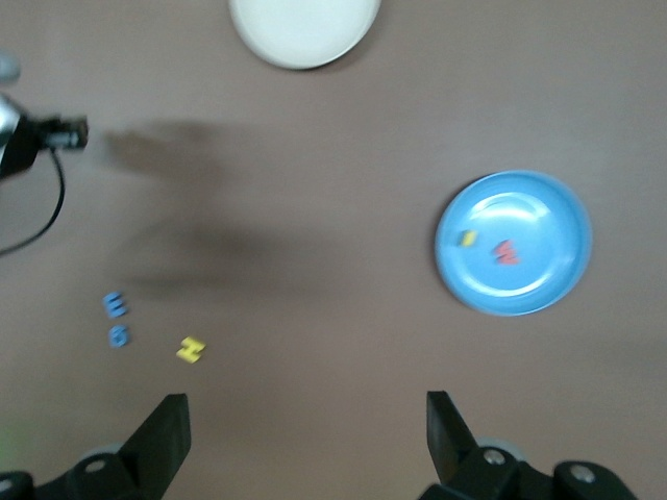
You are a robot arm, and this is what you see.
(1) Using depth, how far is the surface at [338, 281] from the surface at [508, 157], in centimetres? Tell me briefly.
Solution: 29.5 cm
(2) What depth does the camera see the surface at [508, 157] at, in centimetres? Tell me briefly.
Solution: 55.2 cm, roughly.
(3) What depth would a depth sensor at the camera report for the surface at [338, 281], in centimetres? Tell me briefly.
Solution: Looks like 60.0 cm.
(4) Along the viewing direction, how far away is the surface at [634, 397], in centimetres? Tell me briefly.
Solution: 57.4 cm or so.
(5) Tell me the distance from the viewpoint to the surface at [85, 72]. (Unit: centimetres) Answer in a sentence.
Solution: The camera is 60.1 cm from the surface at [85, 72].
